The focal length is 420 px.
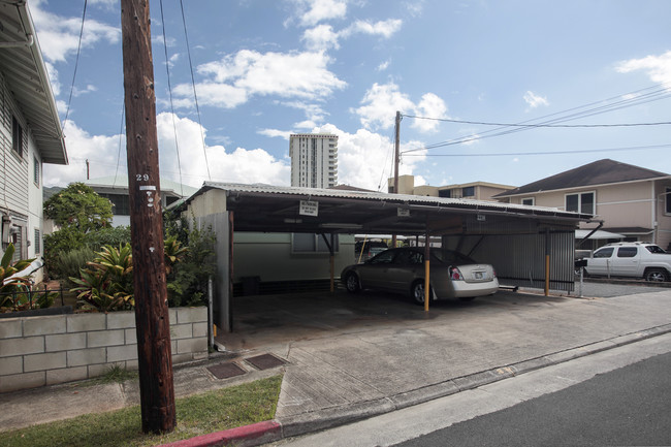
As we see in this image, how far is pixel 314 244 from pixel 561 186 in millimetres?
20600

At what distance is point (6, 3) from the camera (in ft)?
18.6

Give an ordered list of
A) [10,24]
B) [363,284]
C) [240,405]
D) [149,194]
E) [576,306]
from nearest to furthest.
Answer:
1. [149,194]
2. [240,405]
3. [10,24]
4. [576,306]
5. [363,284]

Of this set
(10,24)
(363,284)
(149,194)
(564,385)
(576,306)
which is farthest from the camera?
(363,284)

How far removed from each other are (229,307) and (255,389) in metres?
2.54

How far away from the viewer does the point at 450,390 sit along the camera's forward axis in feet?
15.7

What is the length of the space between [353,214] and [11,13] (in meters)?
7.28

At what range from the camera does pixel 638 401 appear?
4.43 metres

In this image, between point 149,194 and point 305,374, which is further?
point 305,374

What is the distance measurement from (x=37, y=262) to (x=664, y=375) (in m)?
10.1

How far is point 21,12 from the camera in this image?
588cm

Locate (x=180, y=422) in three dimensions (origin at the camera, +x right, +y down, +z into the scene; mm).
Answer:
(-1388, 1780, 3740)

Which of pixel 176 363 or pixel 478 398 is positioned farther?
pixel 176 363

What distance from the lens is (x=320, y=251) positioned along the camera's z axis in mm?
14820

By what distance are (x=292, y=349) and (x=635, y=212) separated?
2507cm

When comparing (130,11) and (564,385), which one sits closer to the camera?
(130,11)

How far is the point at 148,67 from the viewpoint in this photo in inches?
141

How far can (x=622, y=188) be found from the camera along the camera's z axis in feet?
80.6

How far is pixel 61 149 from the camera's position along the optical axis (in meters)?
13.1

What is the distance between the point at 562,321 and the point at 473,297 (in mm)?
2616

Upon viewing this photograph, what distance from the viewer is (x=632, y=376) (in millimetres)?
5297

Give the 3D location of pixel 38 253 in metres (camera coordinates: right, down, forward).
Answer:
(-8.57, 0.86, 12.09)

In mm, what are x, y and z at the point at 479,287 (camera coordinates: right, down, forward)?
(3415, 1518, 9930)
